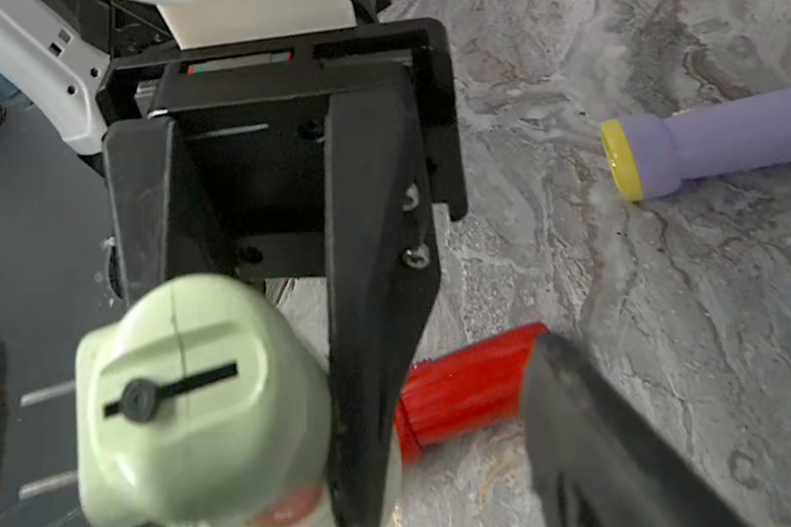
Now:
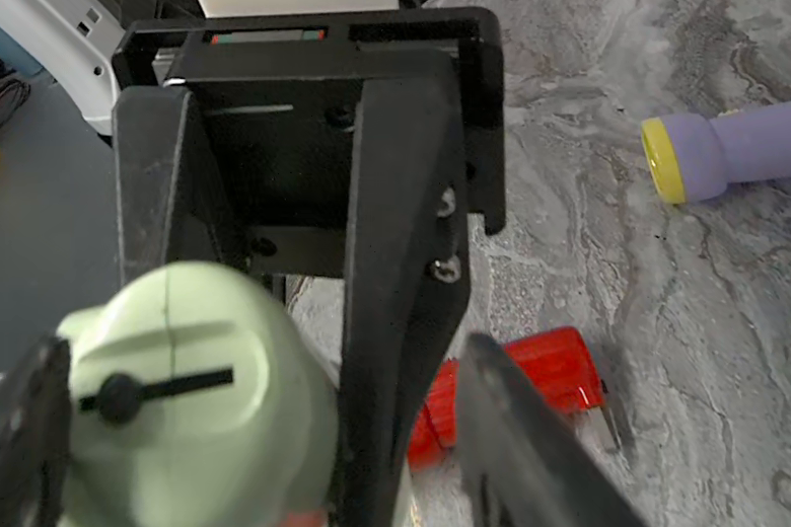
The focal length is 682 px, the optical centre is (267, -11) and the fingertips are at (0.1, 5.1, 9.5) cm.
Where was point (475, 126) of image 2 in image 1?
[431, 125]
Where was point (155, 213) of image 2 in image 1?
[151, 235]
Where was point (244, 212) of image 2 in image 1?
[231, 225]
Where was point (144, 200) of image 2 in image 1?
[140, 225]
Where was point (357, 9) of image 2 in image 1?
[318, 30]
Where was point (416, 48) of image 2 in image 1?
[374, 60]
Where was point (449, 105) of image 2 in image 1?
[407, 110]
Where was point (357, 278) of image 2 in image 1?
[337, 273]
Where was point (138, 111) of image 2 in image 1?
[127, 144]
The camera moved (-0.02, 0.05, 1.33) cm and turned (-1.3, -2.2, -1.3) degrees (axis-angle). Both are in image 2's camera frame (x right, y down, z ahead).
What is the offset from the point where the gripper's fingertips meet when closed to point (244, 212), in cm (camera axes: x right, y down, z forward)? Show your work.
Same point in image 1: (231, 225)
Lens distortion: small
Without the rotation = (231, 225) rotated by (1.3, 2.2, 1.3) degrees = (252, 207)
Disparity in x = 252 − 244 = 8 px, too small to triangulate
Depth by eye ≈ 17.9 cm
Right of the camera ≈ -0.6 cm
Down from the camera ≈ 5.5 cm
Offset = (right, down, depth) − fingertips = (-0.6, 5.5, 17.9) − (0.1, 5.1, 9.5) = (-0.7, 0.4, 8.4) cm
Between the fingers? no
